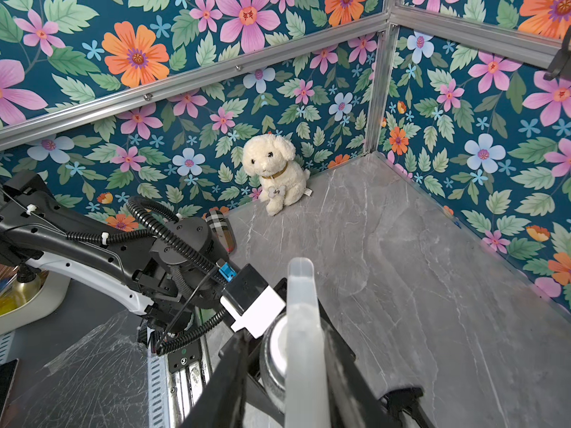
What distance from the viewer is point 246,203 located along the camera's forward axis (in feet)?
2.650

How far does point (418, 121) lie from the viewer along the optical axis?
698 millimetres

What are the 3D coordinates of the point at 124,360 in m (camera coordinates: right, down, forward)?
(-0.374, 0.314, 0.548)

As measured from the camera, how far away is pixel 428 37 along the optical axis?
579mm

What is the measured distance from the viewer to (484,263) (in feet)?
1.983

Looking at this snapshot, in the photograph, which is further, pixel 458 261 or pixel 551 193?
pixel 458 261

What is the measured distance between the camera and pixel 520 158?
50.4cm

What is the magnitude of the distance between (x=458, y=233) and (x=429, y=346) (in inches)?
11.97

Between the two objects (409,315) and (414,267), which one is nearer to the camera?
(409,315)

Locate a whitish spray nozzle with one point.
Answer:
(302, 334)

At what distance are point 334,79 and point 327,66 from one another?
4.6 centimetres

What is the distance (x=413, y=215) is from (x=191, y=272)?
658 mm

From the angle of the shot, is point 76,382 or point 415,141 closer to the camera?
point 76,382

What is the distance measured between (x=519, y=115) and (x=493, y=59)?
0.115 m

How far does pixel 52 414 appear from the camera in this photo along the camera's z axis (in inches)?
19.67

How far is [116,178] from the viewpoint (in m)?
0.620

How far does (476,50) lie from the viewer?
19.70 inches

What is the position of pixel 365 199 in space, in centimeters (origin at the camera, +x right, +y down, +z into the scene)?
(25.0, -4.5, 76.7)
